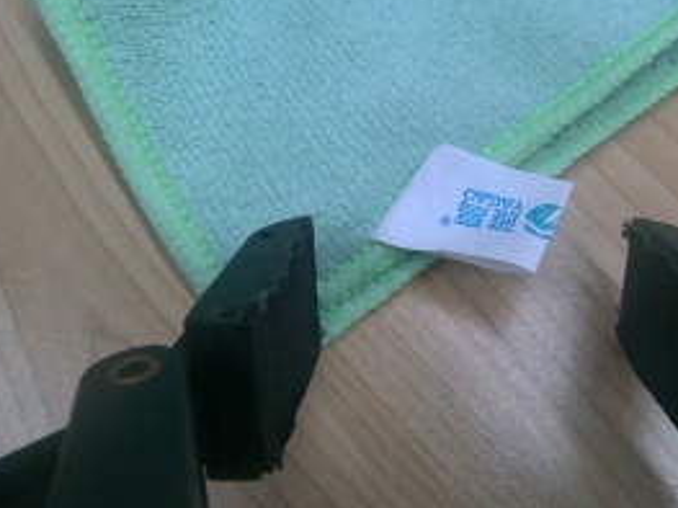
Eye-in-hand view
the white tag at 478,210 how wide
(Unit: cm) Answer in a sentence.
The width across the white tag at 478,210 works out to 1.9 cm.

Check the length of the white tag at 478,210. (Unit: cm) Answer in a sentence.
In real life, the white tag at 478,210 is about 2.7 cm long.

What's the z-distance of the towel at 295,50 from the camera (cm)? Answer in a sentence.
From the lens, the towel at 295,50 is about 12.8 cm away.

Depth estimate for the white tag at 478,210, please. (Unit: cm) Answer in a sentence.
Relative to the camera, the white tag at 478,210 sits at a depth of 10.0 cm.

